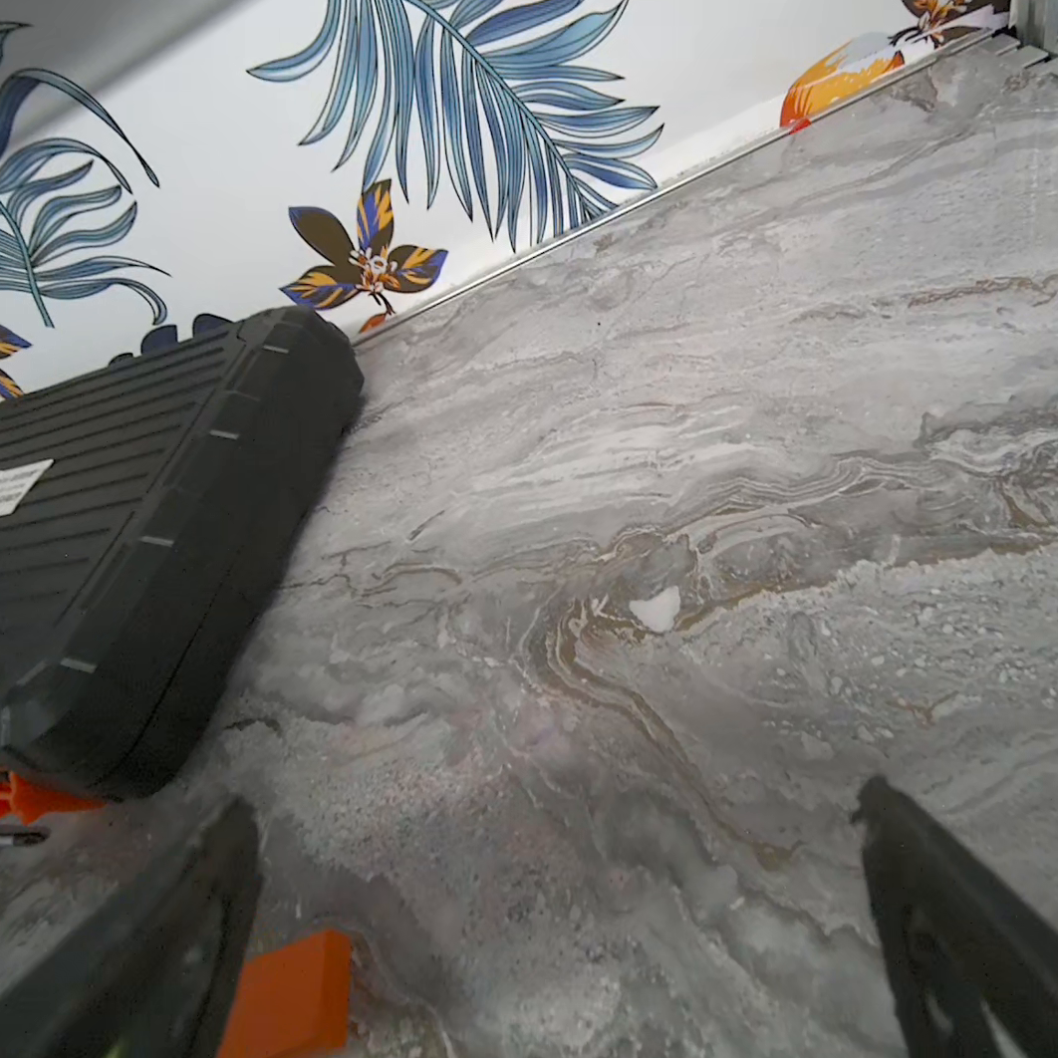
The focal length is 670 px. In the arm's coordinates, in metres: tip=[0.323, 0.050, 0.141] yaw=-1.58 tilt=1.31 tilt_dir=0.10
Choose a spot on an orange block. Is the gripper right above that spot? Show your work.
Orange block: at (294, 985)
Going straight down, the gripper lands at: (763, 1016)
Error right in the image: about -0.147 m
Error up in the image: about 0.013 m
Image right, in the arm's axes = (cos(yaw), sin(yaw)) = (cos(-1.58), sin(-1.58)) = (-0.009, -1.000)
Image up, in the arm's axes = (-sin(yaw), cos(yaw)) = (1.000, -0.009)
Move = error right * image right + error up * image up = -0.147 * (-0.009, -1.000) + 0.013 * (1.000, -0.009) = (0.014, 0.147) m
New position = tip + move = (0.323, 0.050) + (0.014, 0.147) = (0.337, 0.197) m
Distance to move = sqrt(0.014^2 + 0.147^2) = 0.148 m
Lined up (within 0.02 m)? 0.148 >= 0.02, so no
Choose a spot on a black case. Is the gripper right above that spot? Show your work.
Black case: at (35, 637)
Going straight down, the gripper lands at: (763, 1016)
Error right in the image: about -0.282 m
Error up in the image: about 0.129 m
Image right, in the arm's axes = (cos(yaw), sin(yaw)) = (cos(-1.58), sin(-1.58)) = (-0.009, -1.000)
Image up, in the arm's axes = (-sin(yaw), cos(yaw)) = (1.000, -0.009)
Move = error right * image right + error up * image up = -0.282 * (-0.009, -1.000) + 0.129 * (1.000, -0.009) = (0.132, 0.281) m
New position = tip + move = (0.323, 0.050) + (0.132, 0.281) = (0.455, 0.331) m
Distance to move = sqrt(0.132^2 + 0.281^2) = 0.310 m
Lined up (within 0.02 m)? 0.310 >= 0.02, so no
